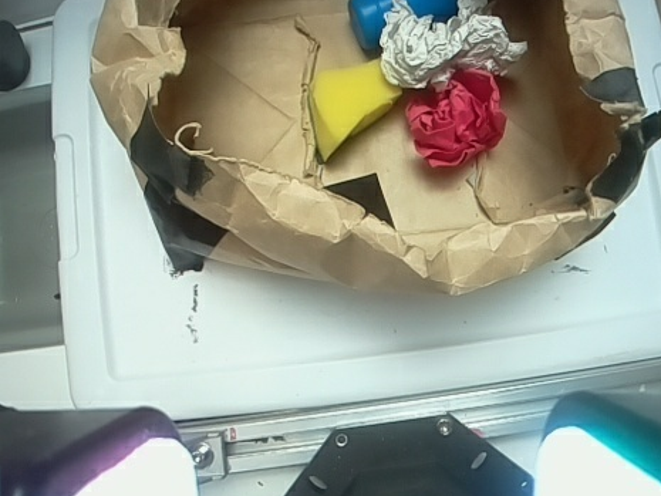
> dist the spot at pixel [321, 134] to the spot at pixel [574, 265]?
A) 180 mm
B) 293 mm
A) 180 mm
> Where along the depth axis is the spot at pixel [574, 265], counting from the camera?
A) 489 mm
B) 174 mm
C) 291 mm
C) 291 mm
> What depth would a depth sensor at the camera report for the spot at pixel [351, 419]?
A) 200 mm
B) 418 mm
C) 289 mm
C) 289 mm
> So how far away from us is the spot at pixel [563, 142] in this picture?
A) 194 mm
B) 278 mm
B) 278 mm
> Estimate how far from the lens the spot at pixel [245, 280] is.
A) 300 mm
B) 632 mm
A) 300 mm
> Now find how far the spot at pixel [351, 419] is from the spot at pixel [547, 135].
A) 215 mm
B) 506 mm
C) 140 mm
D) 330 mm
A) 215 mm
